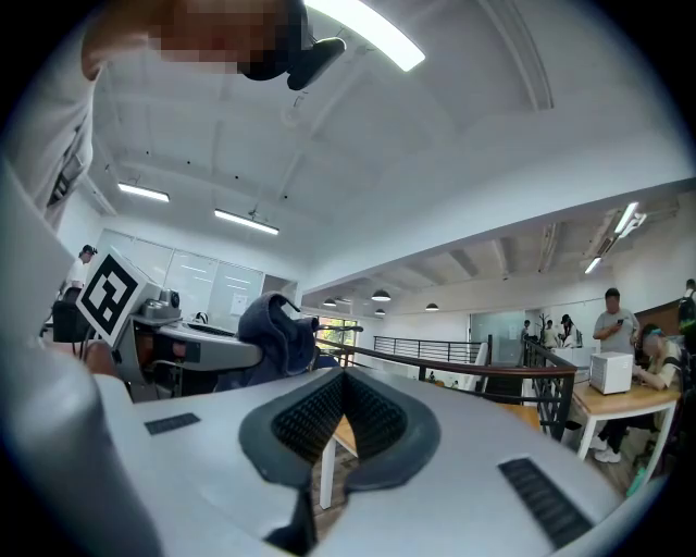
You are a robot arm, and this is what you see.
How far does the spot at pixel (x=290, y=372) lie from the point of view of this shot? Approx. 6.9 in.
Check if the spot at pixel (x=443, y=302) is closer to camera than the spot at pixel (x=272, y=357). Return a boolean. False
What is the depth value of the spot at pixel (x=290, y=366)? Approx. 6.8 in.
